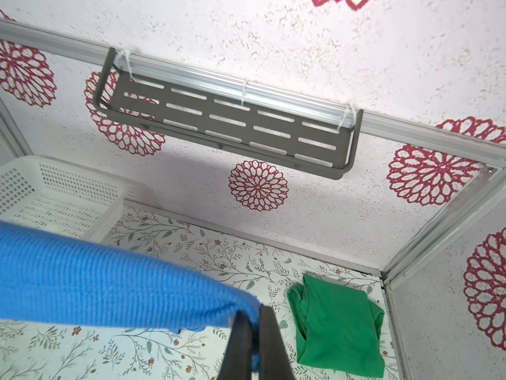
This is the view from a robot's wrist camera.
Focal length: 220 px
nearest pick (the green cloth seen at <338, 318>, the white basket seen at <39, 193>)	green cloth
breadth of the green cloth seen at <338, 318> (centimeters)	20
